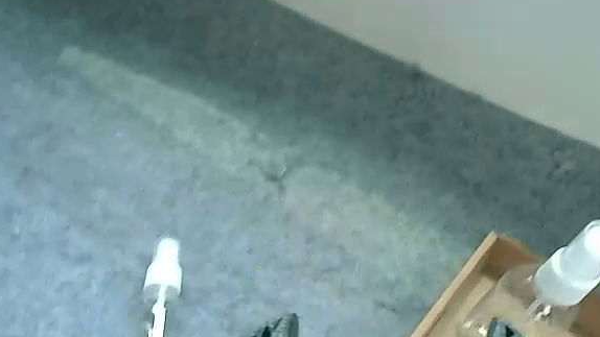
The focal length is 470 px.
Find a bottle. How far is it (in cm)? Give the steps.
Position in the image: (538, 297)
Edges: (526, 264), (564, 329)
Span in pixels = sqrt((564 - 526)^2 + (329 - 264)^2) = 75 px
Physical span: about 3.7 cm
Depth = focal length * physical span / span in pixels = 470 * 3.7 / 75 = 23.2 cm
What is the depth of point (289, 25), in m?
0.463
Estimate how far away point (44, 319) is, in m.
0.317
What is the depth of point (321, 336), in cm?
31.6
